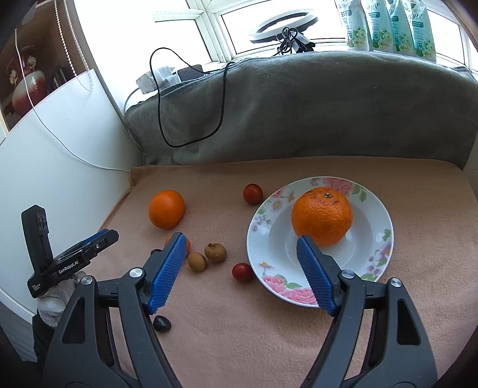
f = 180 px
In terms of width, is the brown small fruit @ (214,252) smaller than 0.05 meters? Return a boolean. true
Moving the brown small fruit @ (214,252) toward the floral plate @ (364,251): is that a move to the left or to the right in this view? right
Across the image, toward the floral plate @ (364,251), which way does the peach cloth @ (233,334) need to go? Left or right? right
